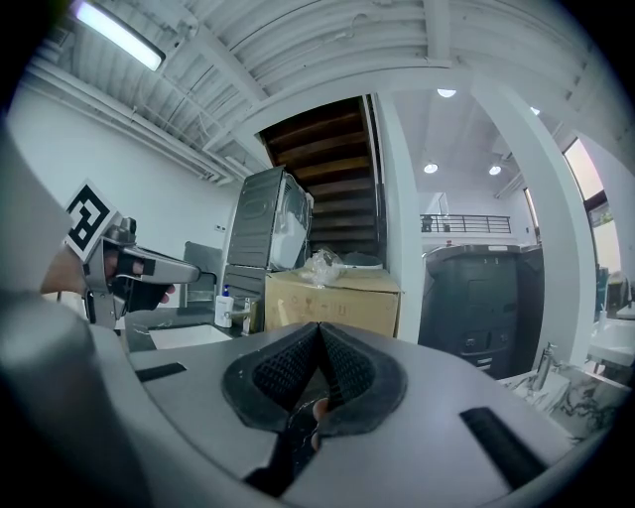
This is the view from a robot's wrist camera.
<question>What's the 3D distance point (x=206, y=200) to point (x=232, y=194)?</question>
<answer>Approx. 58.8 cm.</answer>
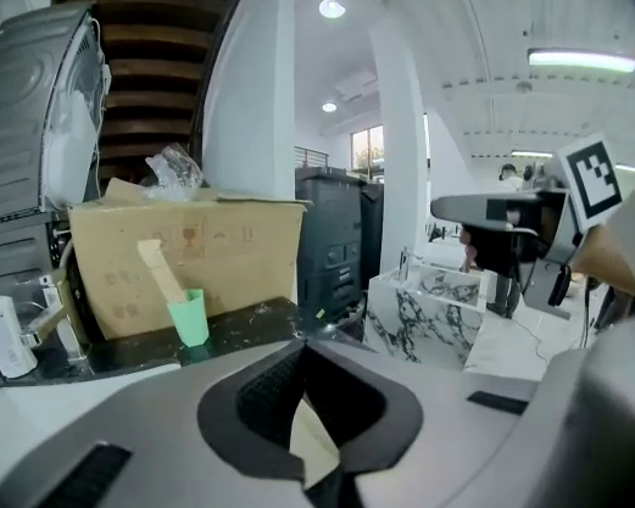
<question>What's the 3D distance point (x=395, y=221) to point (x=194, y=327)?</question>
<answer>Approx. 122.7 cm.</answer>
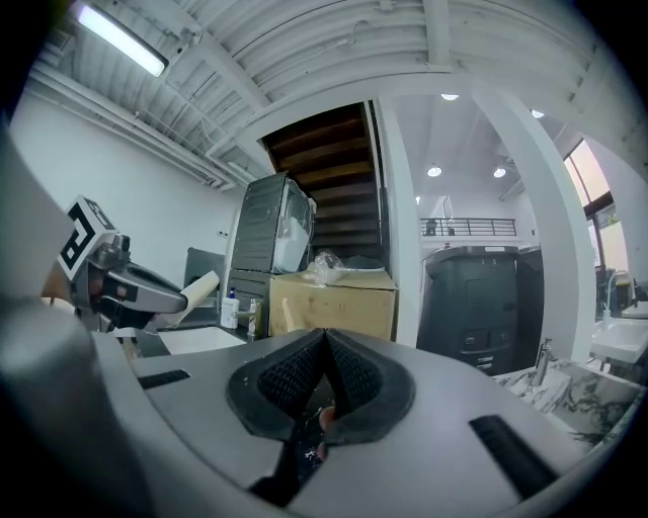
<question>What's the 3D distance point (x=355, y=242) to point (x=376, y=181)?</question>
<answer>Approx. 96.1 cm.</answer>
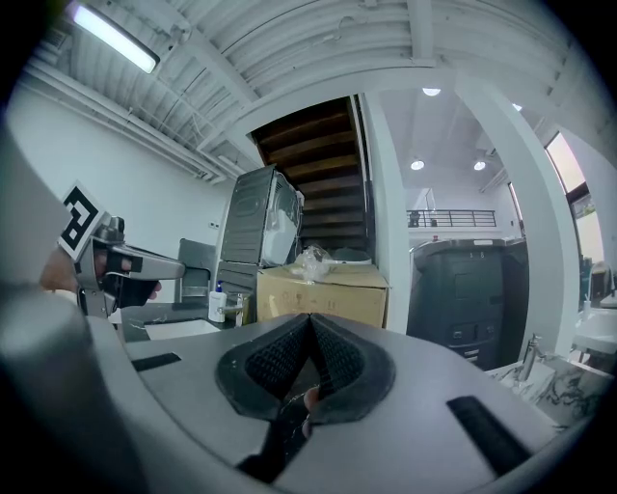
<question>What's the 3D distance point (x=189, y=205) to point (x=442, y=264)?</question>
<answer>Approx. 323.3 cm.</answer>
